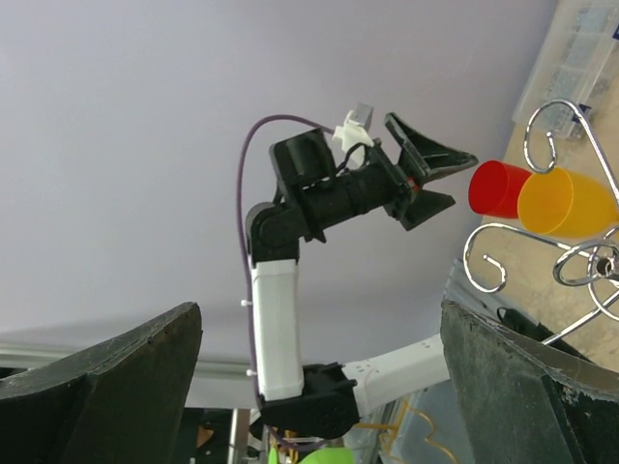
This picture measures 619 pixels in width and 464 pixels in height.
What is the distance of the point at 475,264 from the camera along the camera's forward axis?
85.0cm

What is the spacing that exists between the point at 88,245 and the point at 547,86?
83.5 cm

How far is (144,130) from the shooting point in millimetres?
714

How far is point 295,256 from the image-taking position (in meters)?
0.499

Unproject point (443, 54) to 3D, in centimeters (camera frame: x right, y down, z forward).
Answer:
(24.3, -32.2, 75.5)

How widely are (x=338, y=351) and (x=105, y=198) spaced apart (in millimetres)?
563

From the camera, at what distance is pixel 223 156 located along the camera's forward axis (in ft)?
2.461

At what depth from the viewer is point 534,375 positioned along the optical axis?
3.16 inches

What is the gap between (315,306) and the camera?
886 mm

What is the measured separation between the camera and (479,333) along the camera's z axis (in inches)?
4.29

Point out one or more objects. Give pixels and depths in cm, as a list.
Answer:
- rack (617, 266): 21.1 cm

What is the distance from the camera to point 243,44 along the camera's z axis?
69.6 cm

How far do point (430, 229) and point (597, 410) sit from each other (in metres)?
0.840

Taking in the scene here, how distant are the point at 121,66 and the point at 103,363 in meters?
0.705

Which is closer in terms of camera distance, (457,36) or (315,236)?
(315,236)

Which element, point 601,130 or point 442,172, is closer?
point 442,172

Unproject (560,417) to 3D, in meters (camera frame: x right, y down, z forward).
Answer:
(0.044, 0.033, 0.071)

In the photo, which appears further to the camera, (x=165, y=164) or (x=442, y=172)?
(x=165, y=164)
